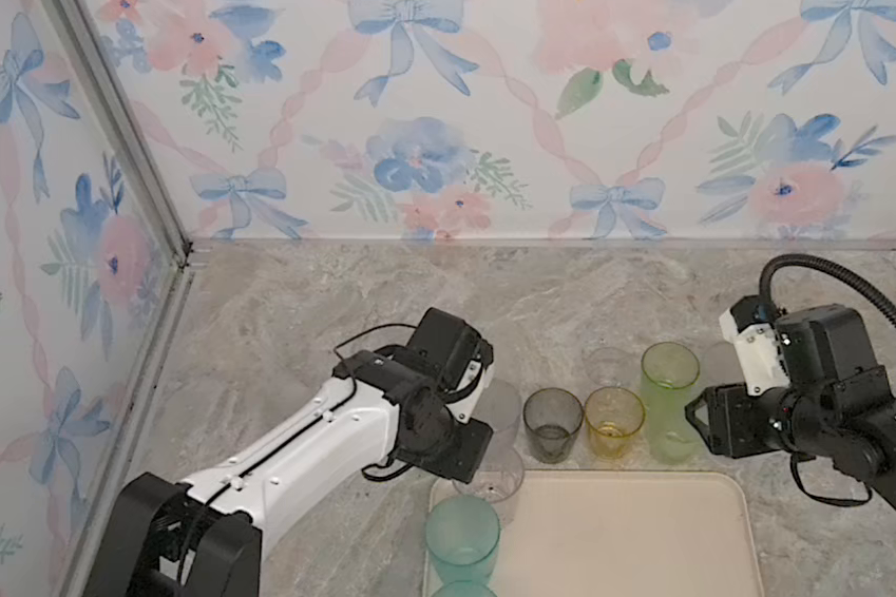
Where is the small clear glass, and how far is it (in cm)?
(611, 367), 107.7 cm
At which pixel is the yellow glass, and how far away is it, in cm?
(611, 421), 101.4 cm
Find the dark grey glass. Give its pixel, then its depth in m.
(553, 416), 1.016 m
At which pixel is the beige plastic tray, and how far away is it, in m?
(618, 591), 0.903 m
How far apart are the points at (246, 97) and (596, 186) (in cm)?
52.1
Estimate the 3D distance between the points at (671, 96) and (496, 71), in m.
0.245
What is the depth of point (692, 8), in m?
0.997
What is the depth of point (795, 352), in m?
0.646
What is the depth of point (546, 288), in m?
1.199
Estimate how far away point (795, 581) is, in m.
0.905
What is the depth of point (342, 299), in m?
1.182
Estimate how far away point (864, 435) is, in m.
0.584
